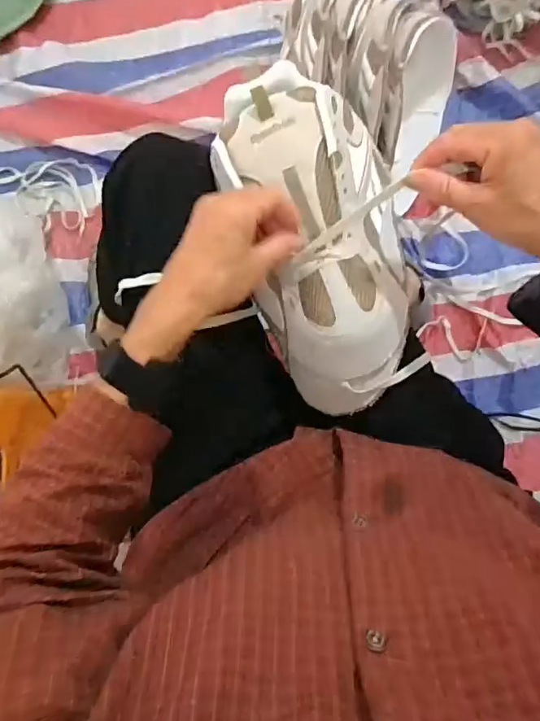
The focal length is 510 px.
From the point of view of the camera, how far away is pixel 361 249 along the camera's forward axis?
41.5 centimetres

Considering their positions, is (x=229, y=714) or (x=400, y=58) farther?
(x=400, y=58)

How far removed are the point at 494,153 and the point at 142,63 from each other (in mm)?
762

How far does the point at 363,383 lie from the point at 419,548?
5.33 inches

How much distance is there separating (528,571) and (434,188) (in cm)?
24.1

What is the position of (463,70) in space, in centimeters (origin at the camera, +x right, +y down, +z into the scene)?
(30.4, -45.6, 80.2)

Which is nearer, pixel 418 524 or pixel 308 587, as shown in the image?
pixel 308 587

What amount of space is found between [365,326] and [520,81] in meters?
0.683

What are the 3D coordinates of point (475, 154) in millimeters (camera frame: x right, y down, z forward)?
(128, -128, 317)

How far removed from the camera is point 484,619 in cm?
26.0

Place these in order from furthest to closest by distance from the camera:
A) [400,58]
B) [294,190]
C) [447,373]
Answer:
1. [447,373]
2. [400,58]
3. [294,190]

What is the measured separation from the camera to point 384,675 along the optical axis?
249mm

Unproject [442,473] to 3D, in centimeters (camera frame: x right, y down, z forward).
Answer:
(12.7, 8.3, 37.6)

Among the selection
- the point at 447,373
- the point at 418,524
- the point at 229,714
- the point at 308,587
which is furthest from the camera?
the point at 447,373

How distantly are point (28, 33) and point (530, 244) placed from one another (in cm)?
90.6

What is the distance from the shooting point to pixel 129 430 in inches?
13.09

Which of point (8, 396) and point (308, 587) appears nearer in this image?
point (308, 587)

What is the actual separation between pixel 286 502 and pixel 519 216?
24.9 cm

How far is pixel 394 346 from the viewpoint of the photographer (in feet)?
1.347

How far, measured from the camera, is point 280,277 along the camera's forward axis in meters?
0.428

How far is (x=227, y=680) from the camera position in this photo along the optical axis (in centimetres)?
23.7

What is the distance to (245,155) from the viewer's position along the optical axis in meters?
0.405

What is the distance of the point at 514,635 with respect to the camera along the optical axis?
244mm
